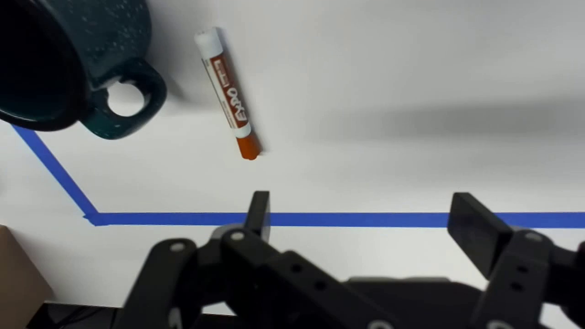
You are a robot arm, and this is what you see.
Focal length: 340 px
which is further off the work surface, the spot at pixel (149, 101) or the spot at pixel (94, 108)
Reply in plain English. It's the spot at pixel (94, 108).
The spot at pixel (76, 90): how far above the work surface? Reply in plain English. It's 8.2 cm up.
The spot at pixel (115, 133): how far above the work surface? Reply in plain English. It's 6.8 cm up.
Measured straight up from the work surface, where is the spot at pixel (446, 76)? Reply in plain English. It's 0.0 cm up.
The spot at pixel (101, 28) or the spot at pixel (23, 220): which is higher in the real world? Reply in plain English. It's the spot at pixel (101, 28).
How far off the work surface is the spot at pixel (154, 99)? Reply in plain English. Its height is 3.1 cm.
